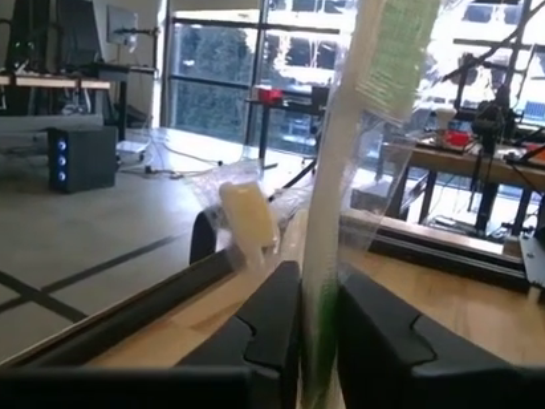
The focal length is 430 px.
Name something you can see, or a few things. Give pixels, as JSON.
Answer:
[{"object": "wrapped toothbrush", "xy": [361, 126]}]

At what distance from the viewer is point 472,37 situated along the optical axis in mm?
3881

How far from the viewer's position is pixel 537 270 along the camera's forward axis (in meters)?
0.529

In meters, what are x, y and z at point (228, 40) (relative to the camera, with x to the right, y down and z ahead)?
(-0.508, -1.911, 4.975)

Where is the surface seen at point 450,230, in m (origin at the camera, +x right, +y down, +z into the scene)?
(1.083, 0.157, 2.600)

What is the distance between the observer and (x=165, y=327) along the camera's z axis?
0.362 m

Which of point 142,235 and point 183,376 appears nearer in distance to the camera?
point 183,376

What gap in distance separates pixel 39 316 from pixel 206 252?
154.0 centimetres

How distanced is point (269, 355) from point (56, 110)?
13.120 ft

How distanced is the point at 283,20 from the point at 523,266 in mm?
4619

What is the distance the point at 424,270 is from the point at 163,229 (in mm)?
2511

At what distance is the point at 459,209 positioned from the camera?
2.937 m

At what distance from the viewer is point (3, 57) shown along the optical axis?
3.409 m

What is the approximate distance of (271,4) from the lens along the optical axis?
468.2cm

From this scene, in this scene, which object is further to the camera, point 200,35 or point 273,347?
point 200,35

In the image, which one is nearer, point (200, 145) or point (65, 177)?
point (65, 177)

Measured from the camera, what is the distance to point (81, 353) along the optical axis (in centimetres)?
30.4

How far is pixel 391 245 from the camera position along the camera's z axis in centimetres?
57.8
